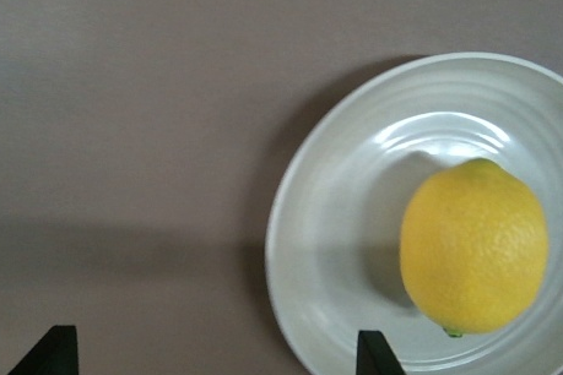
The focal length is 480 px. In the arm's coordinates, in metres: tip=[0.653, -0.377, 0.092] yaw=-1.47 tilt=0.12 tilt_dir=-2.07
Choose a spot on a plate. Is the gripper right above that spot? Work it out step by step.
Plate: pixel (438, 112)
Where the gripper would land: (212, 262)
Offset right in the picture ~ 0.119 m
Offset up in the picture ~ 0.077 m
Picture right, in the arm's axes = (cos(yaw), sin(yaw)) = (cos(-1.47), sin(-1.47)) = (0.101, -0.995)
Picture up, in the arm's axes = (-sin(yaw), cos(yaw)) = (0.995, 0.101)
Move = offset right * picture right + offset up * picture up = 0.119 * (0.101, -0.995) + 0.077 * (0.995, 0.101) = (0.089, -0.111) m
Target = tip + move = (0.653, -0.377) + (0.089, -0.111) = (0.742, -0.488) m
Length of the move = sqrt(0.089**2 + (-0.111)**2) = 0.142 m
Lined up (within 0.02 m)? 0.142 >= 0.02, so no
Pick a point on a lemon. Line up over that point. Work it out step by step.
Lemon: pixel (474, 240)
Where the gripper would land: (212, 262)
Offset right in the picture ~ 0.100 m
Offset up in the picture ~ 0.030 m
Picture right, in the arm's axes = (cos(yaw), sin(yaw)) = (cos(-1.47), sin(-1.47)) = (0.101, -0.995)
Picture up, in the arm's axes = (-sin(yaw), cos(yaw)) = (0.995, 0.101)
Move = offset right * picture right + offset up * picture up = 0.100 * (0.101, -0.995) + 0.030 * (0.995, 0.101) = (0.040, -0.096) m
Target = tip + move = (0.653, -0.377) + (0.040, -0.096) = (0.693, -0.473) m
Length of the move = sqrt(0.040**2 + (-0.096)**2) = 0.104 m
Lined up before the move (within 0.02 m)? 0.104 >= 0.02, so no
